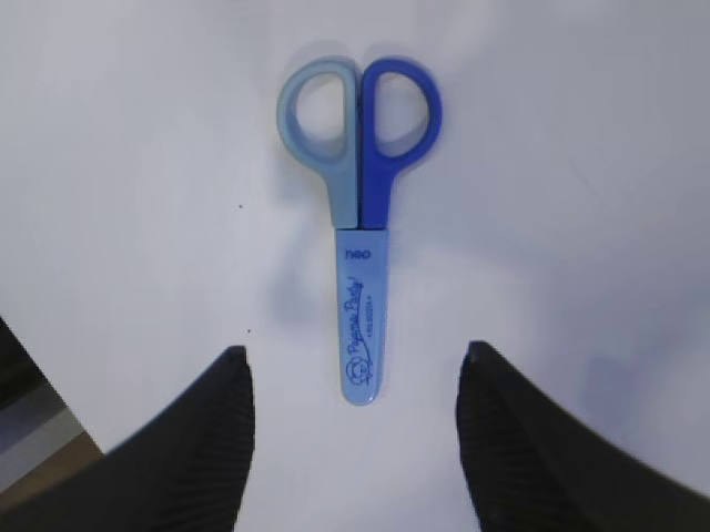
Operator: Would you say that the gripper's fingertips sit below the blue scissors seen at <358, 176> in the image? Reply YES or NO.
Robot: YES
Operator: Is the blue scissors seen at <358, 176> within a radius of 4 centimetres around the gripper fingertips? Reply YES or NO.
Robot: NO
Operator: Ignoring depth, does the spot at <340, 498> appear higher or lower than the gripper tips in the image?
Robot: lower
